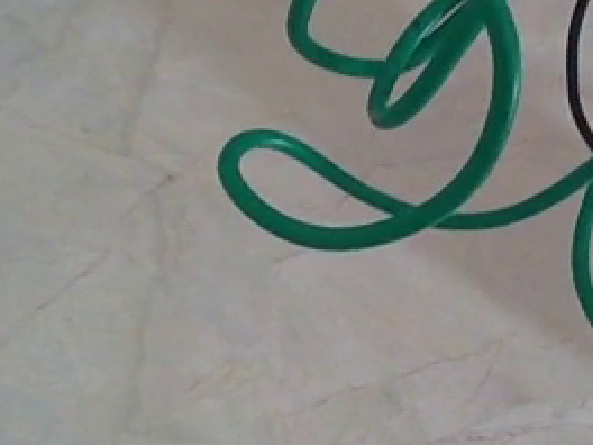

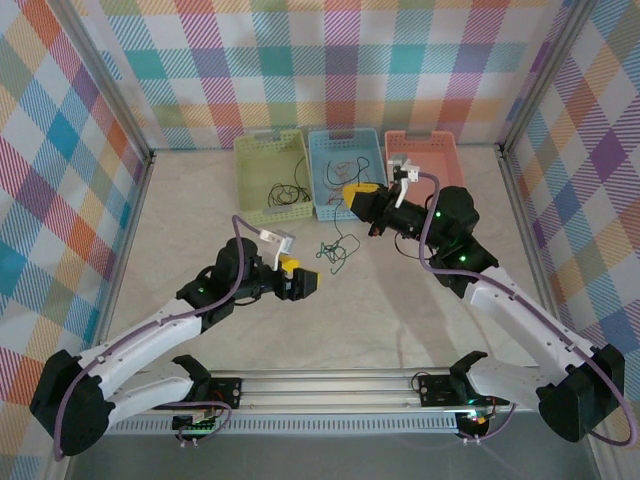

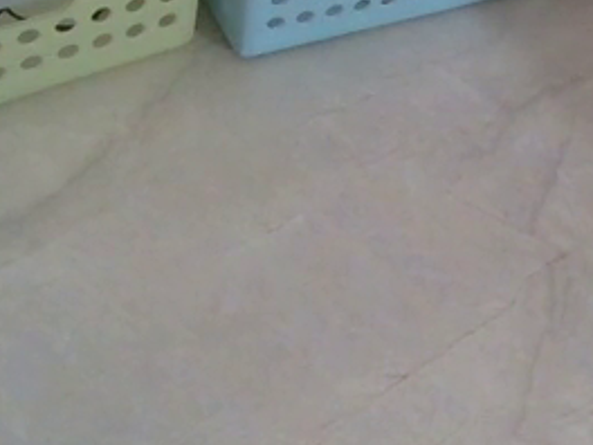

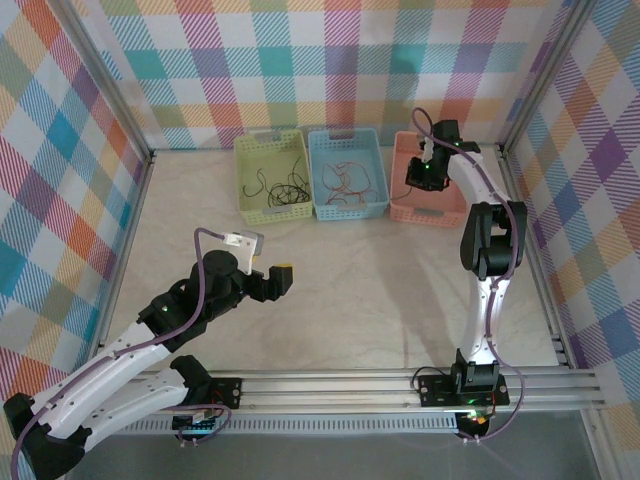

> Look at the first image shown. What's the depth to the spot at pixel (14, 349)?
around 26.3 centimeters
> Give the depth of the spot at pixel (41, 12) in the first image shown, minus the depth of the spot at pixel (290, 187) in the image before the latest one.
-5.6 centimeters
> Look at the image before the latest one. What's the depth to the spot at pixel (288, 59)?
around 41.4 centimeters
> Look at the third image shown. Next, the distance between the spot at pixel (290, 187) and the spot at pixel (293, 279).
around 4.4 centimeters
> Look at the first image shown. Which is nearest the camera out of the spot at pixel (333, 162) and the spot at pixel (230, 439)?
the spot at pixel (230, 439)
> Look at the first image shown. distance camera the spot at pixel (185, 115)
around 32.4 centimeters
